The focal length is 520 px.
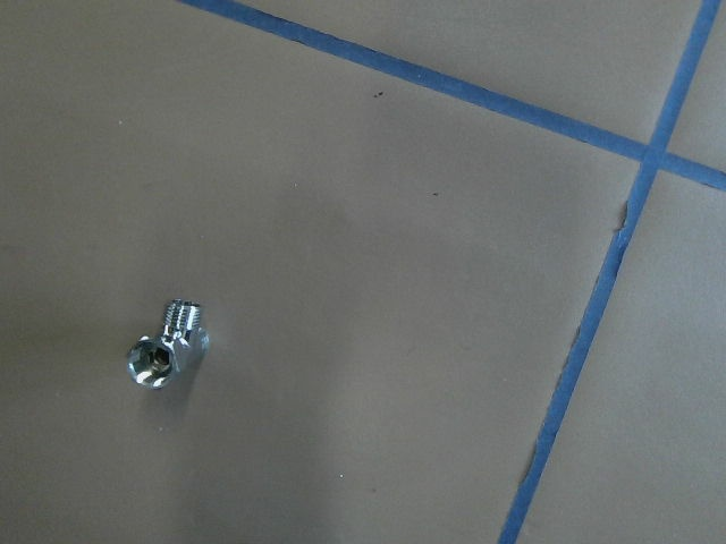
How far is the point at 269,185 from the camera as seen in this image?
302 mm

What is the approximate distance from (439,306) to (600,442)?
0.410 ft

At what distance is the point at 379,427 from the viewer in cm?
31.0

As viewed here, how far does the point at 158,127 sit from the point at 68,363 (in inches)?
5.85

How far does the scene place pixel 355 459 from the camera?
31.1 centimetres

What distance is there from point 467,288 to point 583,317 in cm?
6.9

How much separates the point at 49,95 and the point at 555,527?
0.389 metres

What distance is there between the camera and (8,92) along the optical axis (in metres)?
0.301

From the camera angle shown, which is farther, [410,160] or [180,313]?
[410,160]

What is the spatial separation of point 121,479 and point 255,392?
9.7 cm

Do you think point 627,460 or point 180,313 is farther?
point 627,460

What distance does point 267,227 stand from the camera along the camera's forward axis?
30.4 cm

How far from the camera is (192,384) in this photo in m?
0.310

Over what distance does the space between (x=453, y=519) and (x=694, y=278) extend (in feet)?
0.656

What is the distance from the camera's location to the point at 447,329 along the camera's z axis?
12.05 inches

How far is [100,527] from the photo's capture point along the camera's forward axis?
0.315 meters

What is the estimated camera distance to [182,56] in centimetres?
29.8

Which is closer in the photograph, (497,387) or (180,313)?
(180,313)

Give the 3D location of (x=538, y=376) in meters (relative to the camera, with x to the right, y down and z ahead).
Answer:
(0.102, 0.062, 0.307)

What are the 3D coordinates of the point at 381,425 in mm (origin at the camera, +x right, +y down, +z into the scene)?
(10, 92, 310)

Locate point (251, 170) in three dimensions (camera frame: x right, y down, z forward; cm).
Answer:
(-6.5, -5.7, 30.2)
